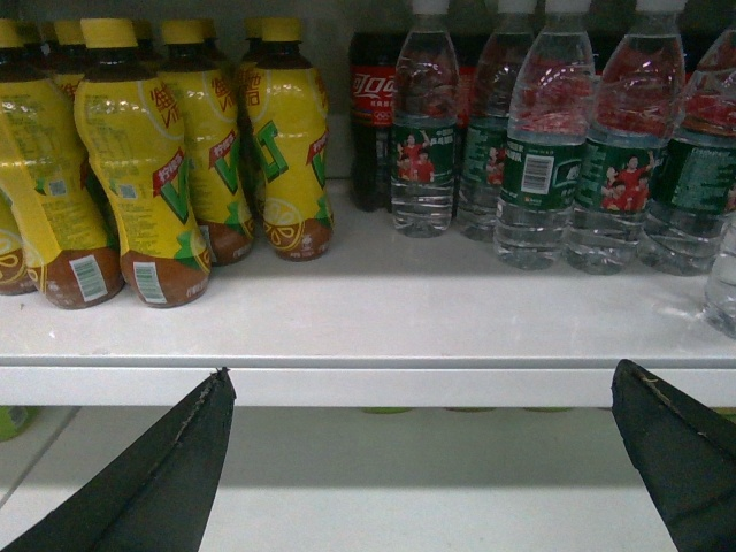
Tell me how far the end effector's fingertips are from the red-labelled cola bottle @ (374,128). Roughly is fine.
43 cm
